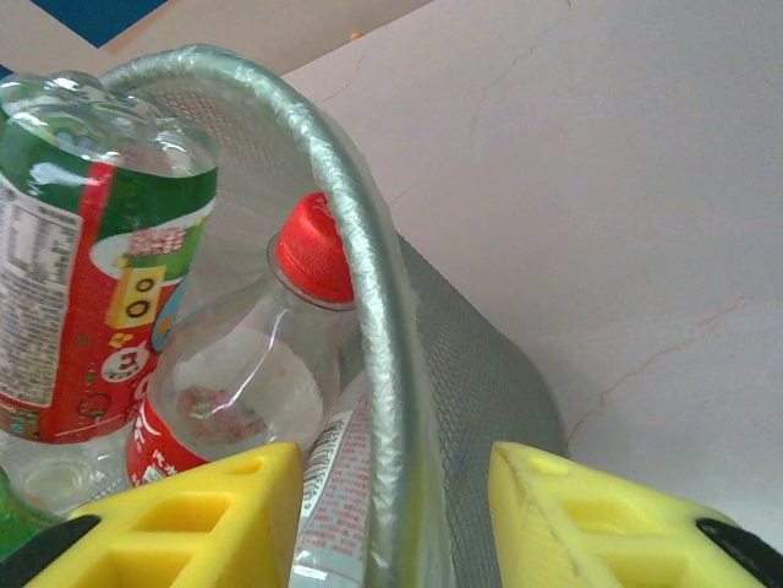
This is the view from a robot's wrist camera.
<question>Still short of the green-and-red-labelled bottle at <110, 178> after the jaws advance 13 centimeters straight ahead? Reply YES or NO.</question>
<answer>NO</answer>
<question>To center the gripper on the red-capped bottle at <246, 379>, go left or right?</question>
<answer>left</answer>
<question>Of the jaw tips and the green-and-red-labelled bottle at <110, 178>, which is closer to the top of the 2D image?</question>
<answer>the green-and-red-labelled bottle at <110, 178></answer>
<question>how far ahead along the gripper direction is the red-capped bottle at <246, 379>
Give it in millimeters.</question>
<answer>51 millimeters</answer>
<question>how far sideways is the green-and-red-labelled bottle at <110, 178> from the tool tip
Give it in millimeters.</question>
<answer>74 millimeters to the left</answer>
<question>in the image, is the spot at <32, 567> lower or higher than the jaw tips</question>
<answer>lower</answer>
